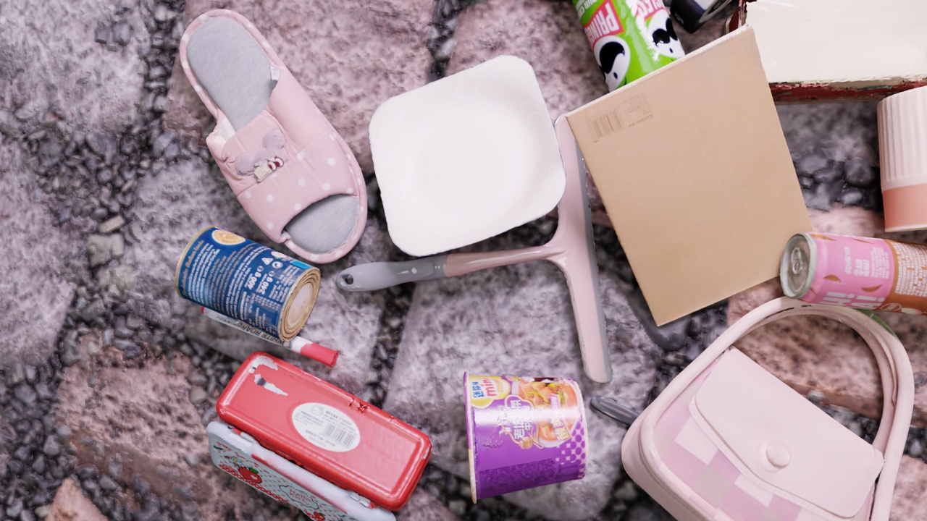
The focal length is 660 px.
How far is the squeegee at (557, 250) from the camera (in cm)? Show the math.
Endpoints: (337, 278), (598, 278)
Actual size ≈ 23.8 cm
Size in pixels = 598 - 337 = 261 px
Depth = focal length · actual size / size in pixels = 660 · 23.8 / 261 = 60.2 cm
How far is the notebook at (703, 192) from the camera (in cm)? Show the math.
Endpoints: (659, 68), (753, 286)
Actual size ≈ 19.4 cm
Size in pixels = √((753 - 659)² + (286 - 68)²) = 237 px
Depth = focal length · actual size / size in pixels = 660 · 19.4 / 237 = 54.0 cm
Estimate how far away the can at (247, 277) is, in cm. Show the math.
Endpoints: (181, 254), (311, 310)
Actual size ≈ 13.3 cm
Size in pixels = √((311 - 181)² + (310 - 254)²) = 142 px
Depth = focal length · actual size / size in pixels = 660 · 13.3 / 142 = 61.8 cm
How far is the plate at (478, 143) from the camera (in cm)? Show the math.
Endpoints: (380, 194), (555, 130)
Actual size ≈ 16.6 cm
Size in pixels = √((555 - 380)² + (194 - 130)²) = 186 px
Depth = focal length · actual size / size in pixels = 660 · 16.6 / 186 = 58.9 cm
